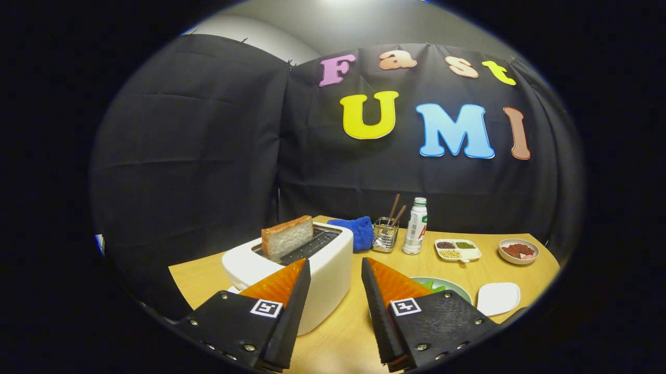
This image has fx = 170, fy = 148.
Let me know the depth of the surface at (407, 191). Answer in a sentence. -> I'd say 28.4in.
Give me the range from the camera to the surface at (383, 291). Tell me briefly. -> About 3.3in.
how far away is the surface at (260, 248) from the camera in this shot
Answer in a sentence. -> The depth is 8.4in.
